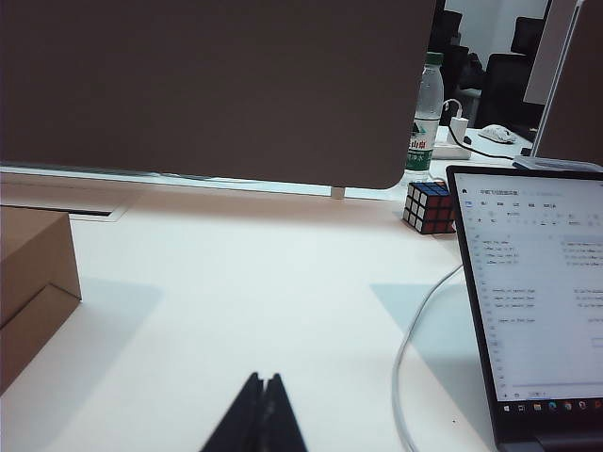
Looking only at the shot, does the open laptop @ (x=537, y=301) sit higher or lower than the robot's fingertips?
higher

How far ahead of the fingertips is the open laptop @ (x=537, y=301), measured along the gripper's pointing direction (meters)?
0.175 meters

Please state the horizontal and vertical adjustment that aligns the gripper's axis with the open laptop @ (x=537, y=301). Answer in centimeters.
17.0 centimeters right / 12.7 centimeters down

